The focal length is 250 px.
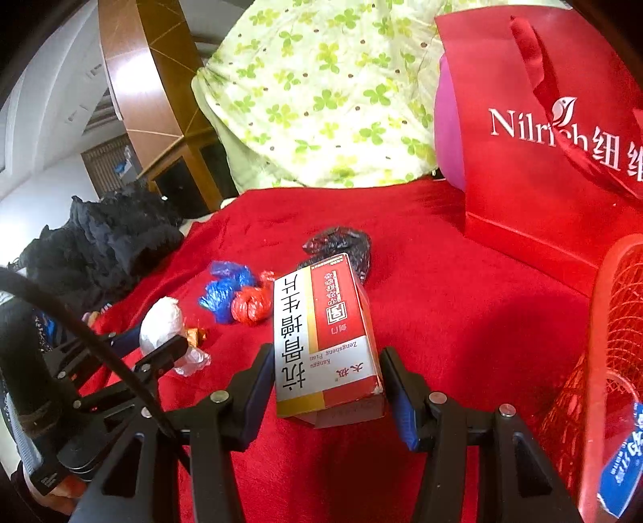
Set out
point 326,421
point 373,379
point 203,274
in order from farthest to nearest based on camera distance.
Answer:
point 203,274, point 326,421, point 373,379

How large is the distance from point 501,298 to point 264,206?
62.1 centimetres

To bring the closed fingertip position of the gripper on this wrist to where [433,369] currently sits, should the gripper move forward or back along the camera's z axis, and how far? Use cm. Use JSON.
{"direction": "forward", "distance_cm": 7.5}

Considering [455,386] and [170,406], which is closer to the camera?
[455,386]

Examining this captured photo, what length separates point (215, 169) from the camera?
0.959m

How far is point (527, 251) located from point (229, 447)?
348 millimetres

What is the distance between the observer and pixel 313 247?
34.7 cm

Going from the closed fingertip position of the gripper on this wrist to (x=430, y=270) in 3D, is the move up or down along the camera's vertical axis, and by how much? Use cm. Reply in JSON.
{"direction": "up", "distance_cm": 5.5}

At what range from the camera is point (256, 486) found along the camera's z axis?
162mm

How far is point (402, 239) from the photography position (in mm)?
377

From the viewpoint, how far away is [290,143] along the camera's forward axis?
2.614ft

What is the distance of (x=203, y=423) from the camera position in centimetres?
6.3

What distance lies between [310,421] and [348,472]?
0.099 m

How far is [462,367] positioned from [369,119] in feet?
2.776

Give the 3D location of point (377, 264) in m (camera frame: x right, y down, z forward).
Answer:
(0.076, -0.029, 0.353)

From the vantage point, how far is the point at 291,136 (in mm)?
806

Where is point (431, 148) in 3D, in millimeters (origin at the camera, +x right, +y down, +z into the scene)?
(344, -442, 665)

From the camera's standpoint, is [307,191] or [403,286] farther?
[307,191]

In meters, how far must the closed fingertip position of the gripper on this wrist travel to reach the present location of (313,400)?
0.041

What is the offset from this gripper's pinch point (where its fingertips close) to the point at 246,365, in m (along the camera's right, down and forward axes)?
(-0.102, 0.068, 0.166)

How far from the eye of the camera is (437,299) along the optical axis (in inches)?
10.42

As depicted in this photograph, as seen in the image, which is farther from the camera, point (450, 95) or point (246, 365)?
point (450, 95)

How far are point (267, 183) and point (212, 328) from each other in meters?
0.789

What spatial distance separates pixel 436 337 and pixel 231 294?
0.965 feet

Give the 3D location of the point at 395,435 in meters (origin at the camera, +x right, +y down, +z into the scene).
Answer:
(0.057, 0.124, 0.169)

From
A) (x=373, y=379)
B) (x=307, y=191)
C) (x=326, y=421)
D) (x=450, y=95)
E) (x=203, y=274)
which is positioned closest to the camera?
(x=373, y=379)

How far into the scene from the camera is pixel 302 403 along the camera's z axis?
9.1 cm
